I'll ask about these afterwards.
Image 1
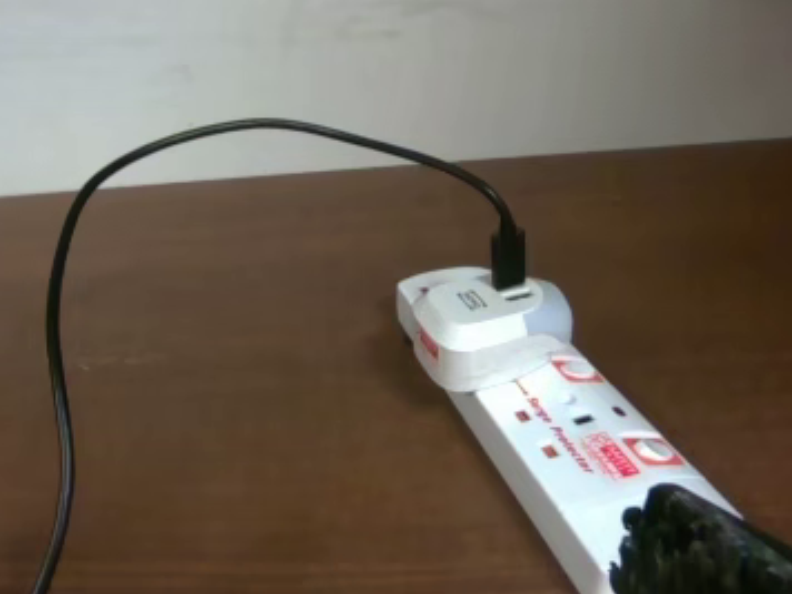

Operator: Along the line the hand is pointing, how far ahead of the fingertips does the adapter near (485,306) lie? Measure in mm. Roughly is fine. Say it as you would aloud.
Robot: two hundred thirteen millimetres
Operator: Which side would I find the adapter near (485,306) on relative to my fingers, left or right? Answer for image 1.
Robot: right
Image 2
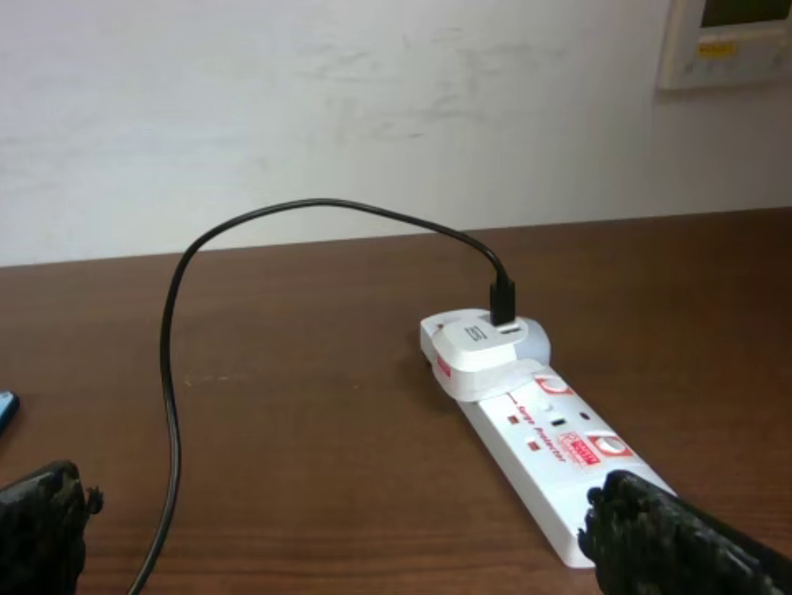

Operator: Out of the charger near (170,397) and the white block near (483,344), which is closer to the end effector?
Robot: the white block
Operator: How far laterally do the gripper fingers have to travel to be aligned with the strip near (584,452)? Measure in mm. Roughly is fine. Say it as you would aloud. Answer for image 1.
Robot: right by one hundred thirteen millimetres
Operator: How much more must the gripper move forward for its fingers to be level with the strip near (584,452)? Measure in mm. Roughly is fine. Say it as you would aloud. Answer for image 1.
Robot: one hundred fifty-six millimetres
